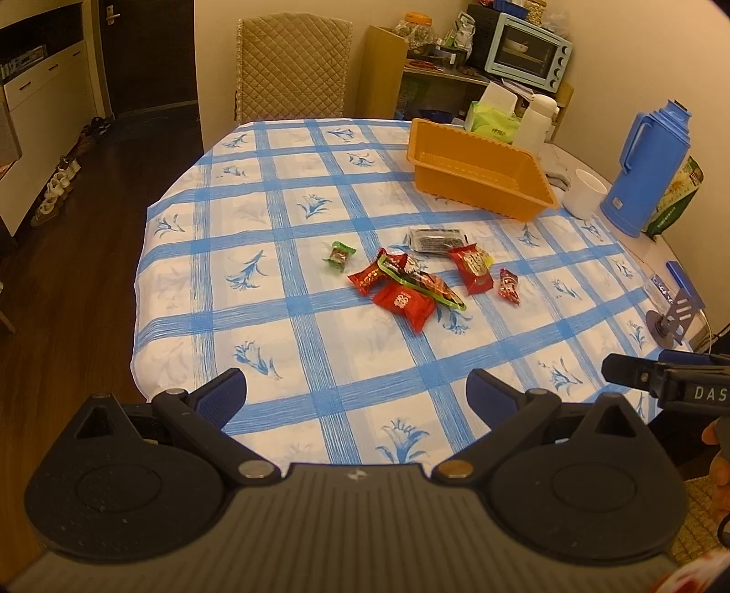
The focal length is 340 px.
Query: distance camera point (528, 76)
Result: Approximately 117.0 centimetres.
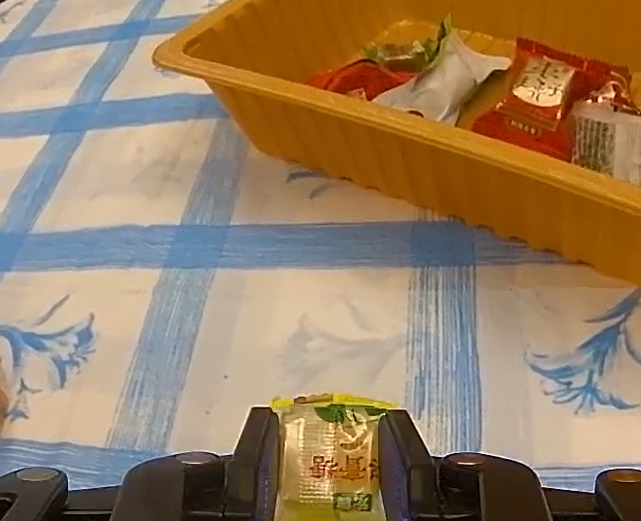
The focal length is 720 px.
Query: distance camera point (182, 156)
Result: Approximately 38.1 centimetres.
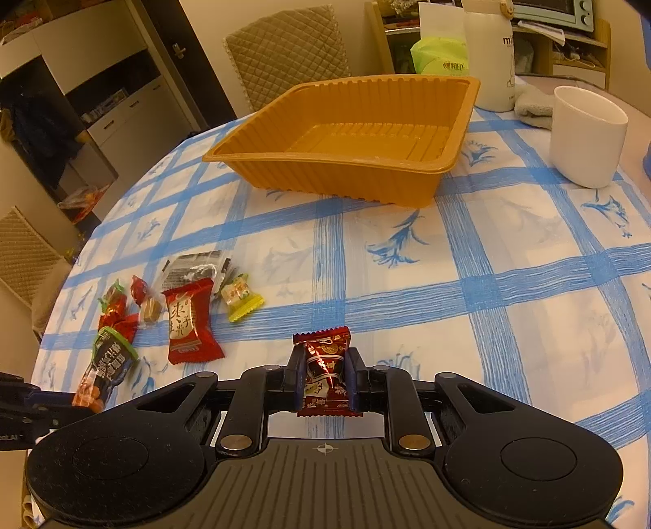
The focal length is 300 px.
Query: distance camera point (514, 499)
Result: Approximately 3.5 centimetres.
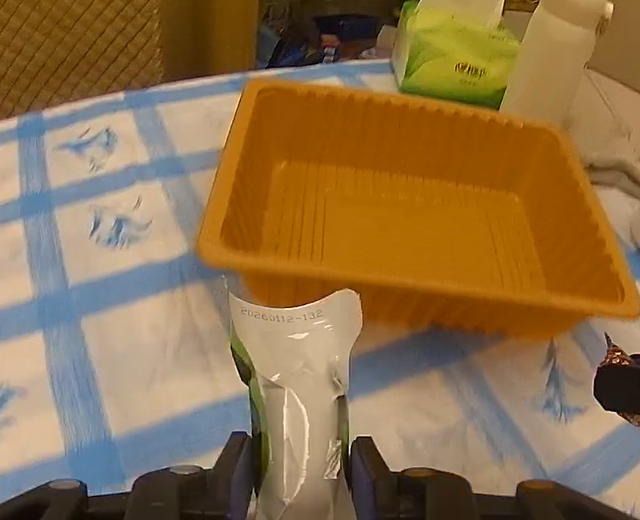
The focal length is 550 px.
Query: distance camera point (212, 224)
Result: Approximately 30.8 centimetres.
